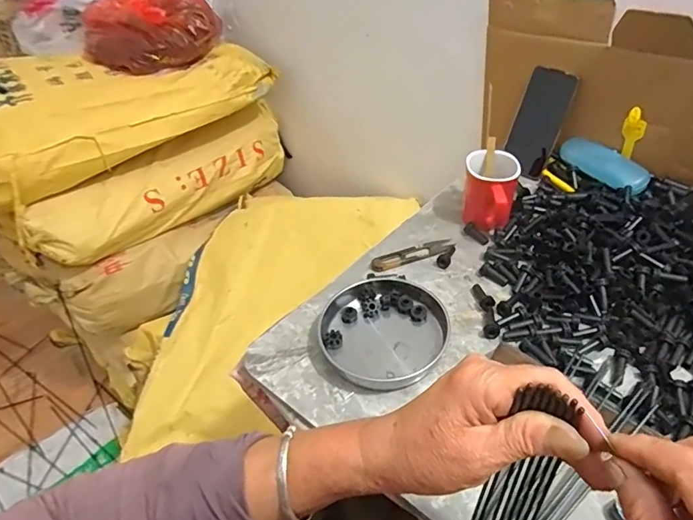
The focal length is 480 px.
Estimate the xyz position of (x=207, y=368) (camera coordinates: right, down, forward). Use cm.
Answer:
(-28.7, 23.0, 108.1)

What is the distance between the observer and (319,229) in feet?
3.718

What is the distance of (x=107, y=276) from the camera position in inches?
44.75

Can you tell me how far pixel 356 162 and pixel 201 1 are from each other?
0.769 meters

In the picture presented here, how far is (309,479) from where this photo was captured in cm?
28.8

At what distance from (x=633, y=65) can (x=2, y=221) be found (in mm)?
1289

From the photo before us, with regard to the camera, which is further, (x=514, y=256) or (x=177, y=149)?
(x=177, y=149)

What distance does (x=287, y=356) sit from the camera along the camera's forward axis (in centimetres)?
54.9

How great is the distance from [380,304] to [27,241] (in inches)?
30.36

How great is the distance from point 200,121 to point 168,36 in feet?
0.706

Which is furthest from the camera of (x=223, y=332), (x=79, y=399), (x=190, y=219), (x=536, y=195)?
(x=79, y=399)

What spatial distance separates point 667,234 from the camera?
572 mm

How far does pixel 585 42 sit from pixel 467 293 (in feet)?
1.447

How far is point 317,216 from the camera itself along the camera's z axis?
3.741ft

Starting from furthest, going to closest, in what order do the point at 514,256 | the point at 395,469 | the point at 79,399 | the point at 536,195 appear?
the point at 79,399, the point at 536,195, the point at 514,256, the point at 395,469

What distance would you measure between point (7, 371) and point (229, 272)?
1.050 meters

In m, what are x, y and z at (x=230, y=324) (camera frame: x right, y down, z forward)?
(-0.247, 0.141, 1.107)

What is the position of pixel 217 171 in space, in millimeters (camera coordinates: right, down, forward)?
(-312, -220, 1248)

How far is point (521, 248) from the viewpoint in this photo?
24.67 inches

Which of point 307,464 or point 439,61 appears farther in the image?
point 439,61

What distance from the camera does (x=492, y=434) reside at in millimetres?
247

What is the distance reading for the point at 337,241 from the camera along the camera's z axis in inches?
43.80
